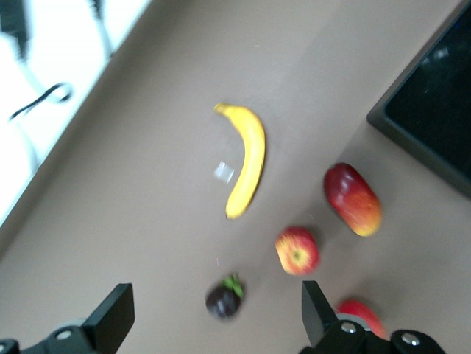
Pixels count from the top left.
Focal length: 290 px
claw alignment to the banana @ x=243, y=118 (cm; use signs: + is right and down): 1.8, -13.5
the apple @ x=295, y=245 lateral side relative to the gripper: right
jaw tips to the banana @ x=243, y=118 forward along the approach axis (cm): 30.5
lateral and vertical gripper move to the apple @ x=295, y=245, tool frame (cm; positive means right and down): 9.9, 6.2
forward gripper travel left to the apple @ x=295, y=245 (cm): 27.3
